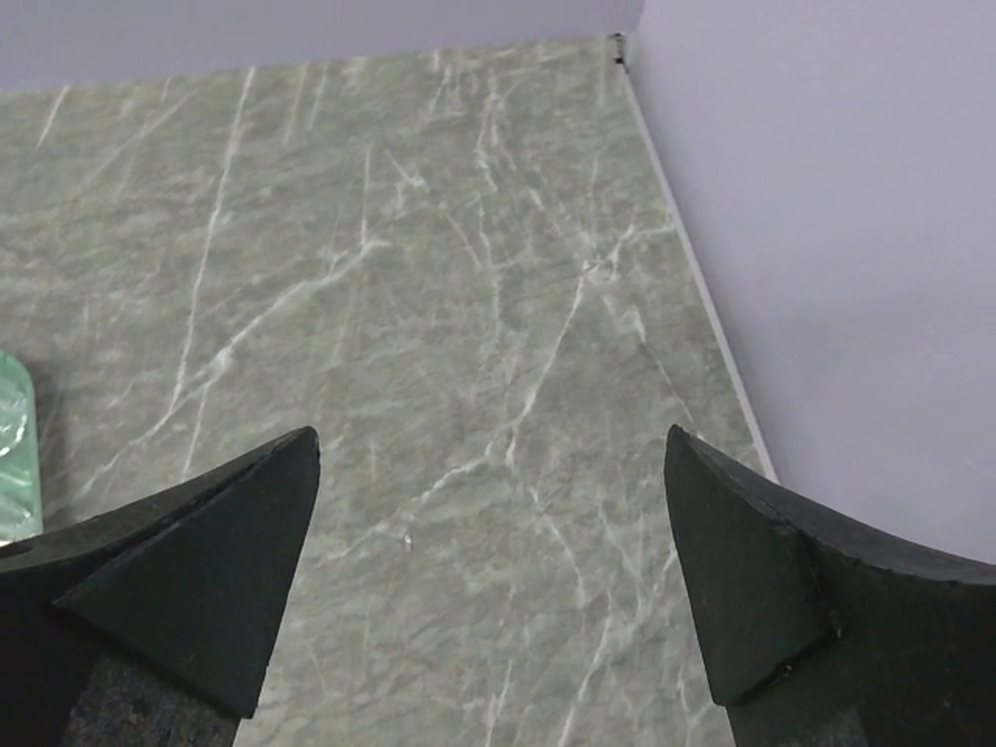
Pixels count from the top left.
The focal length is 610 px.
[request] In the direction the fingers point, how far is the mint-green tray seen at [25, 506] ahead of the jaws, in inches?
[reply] I'd say 4 inches.
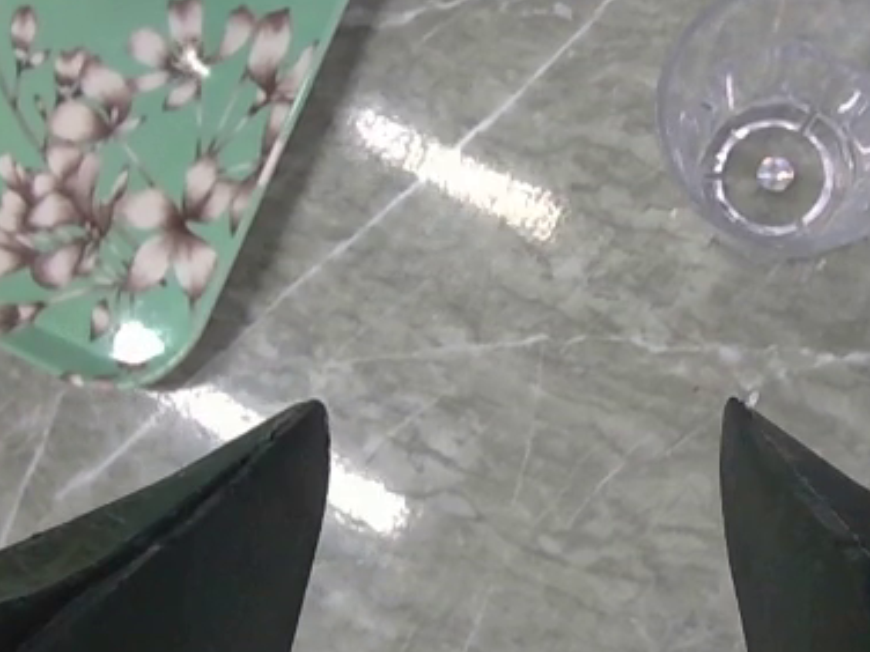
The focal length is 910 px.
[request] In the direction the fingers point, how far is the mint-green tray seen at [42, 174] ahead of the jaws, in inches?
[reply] I'd say 9 inches.
